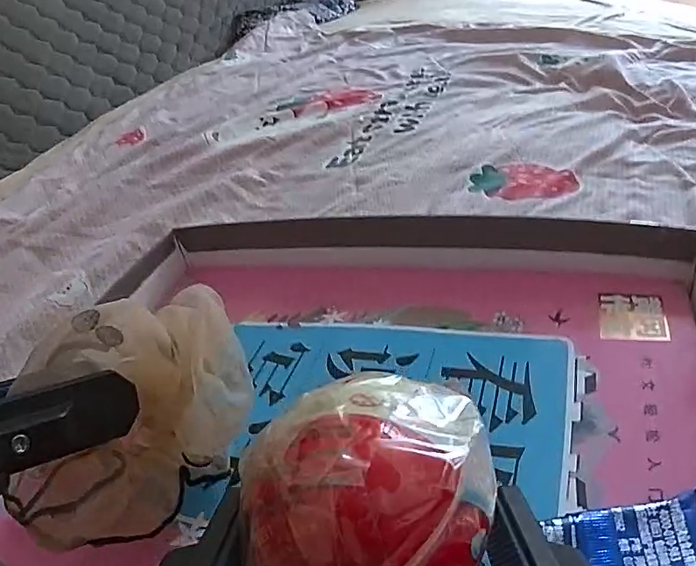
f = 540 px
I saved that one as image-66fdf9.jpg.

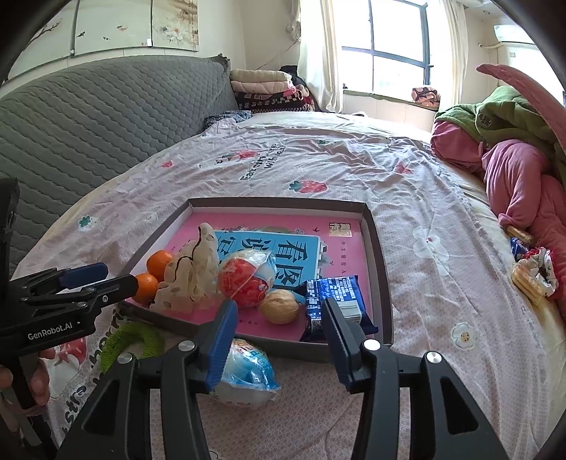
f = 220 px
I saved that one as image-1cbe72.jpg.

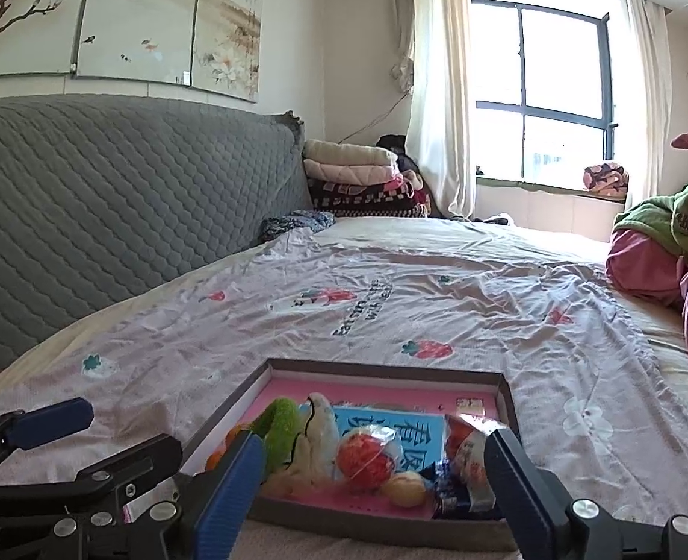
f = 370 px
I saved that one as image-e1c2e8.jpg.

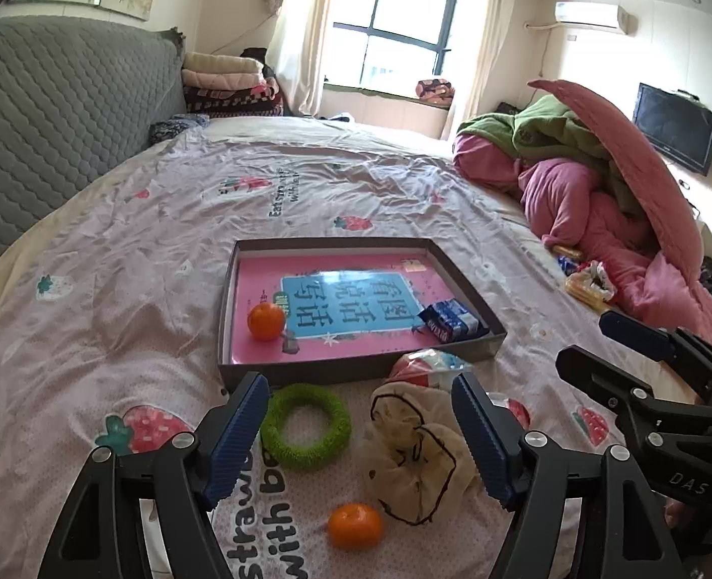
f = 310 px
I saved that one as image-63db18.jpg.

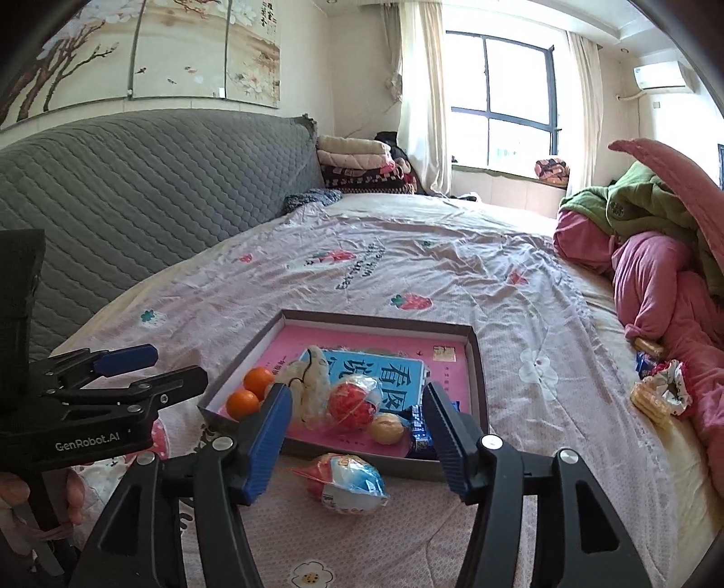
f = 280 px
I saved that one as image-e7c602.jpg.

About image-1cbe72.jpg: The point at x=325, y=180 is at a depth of 44.0 centimeters.
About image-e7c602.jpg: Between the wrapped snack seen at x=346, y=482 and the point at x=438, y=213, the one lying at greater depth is the point at x=438, y=213.
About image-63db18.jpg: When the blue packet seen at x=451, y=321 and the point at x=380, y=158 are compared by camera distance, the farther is the point at x=380, y=158.
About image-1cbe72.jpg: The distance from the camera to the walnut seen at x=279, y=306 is 18.0 centimeters.
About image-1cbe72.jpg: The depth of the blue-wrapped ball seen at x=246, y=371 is 11.8 centimeters.
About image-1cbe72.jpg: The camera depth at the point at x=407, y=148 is 60.4 centimeters.
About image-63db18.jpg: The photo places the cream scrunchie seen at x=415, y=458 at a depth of 20.6 centimeters.
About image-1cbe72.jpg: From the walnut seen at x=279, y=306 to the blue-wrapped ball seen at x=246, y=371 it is 7.0 centimeters.
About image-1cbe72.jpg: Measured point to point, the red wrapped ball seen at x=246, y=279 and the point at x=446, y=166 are 78.2 centimeters apart.
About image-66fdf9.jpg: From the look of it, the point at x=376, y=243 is 28.4 centimeters from the camera.
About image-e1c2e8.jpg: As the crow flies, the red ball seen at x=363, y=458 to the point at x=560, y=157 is 361.6 centimeters.
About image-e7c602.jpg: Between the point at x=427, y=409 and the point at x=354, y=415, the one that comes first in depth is the point at x=427, y=409.
